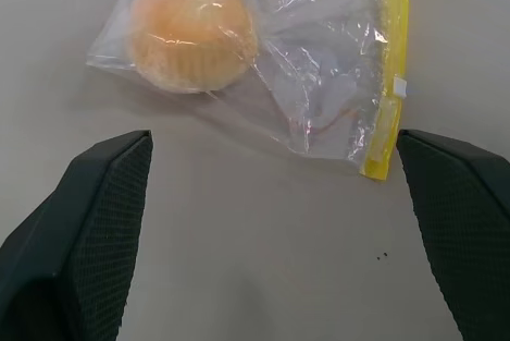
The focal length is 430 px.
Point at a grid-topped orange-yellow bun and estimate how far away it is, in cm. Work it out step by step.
Location: (193, 43)
Edges: (133, 31), (253, 31)
Apparent size = 253 - 133 = 120 px
Physical size ≈ 5.2 cm
Distance = focal length * physical size / apparent size = 430 * 5.2 / 120 = 18.6 cm
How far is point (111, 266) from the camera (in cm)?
7.1
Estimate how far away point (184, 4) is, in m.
0.189
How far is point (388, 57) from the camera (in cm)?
19.1
